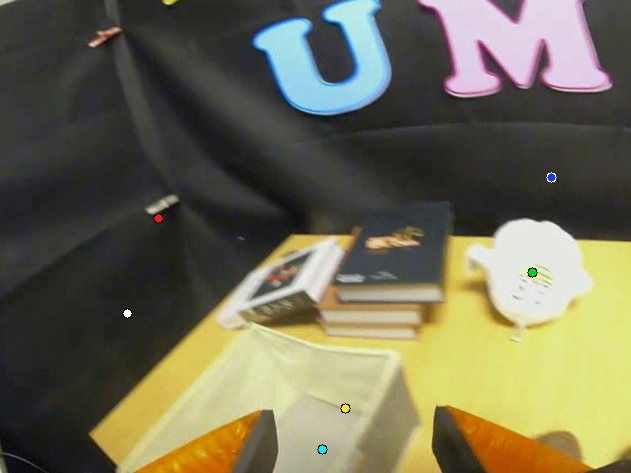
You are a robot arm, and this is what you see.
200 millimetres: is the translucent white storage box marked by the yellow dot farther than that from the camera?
yes
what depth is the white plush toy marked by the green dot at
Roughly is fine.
approximately 428 millimetres
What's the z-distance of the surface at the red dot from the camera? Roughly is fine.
approximately 1094 millimetres
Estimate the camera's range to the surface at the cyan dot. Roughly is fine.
approximately 361 millimetres
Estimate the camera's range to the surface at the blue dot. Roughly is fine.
approximately 636 millimetres
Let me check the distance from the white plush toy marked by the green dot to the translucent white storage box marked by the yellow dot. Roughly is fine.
approximately 332 millimetres
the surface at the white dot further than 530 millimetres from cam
yes
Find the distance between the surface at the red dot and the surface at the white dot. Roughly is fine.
approximately 362 millimetres
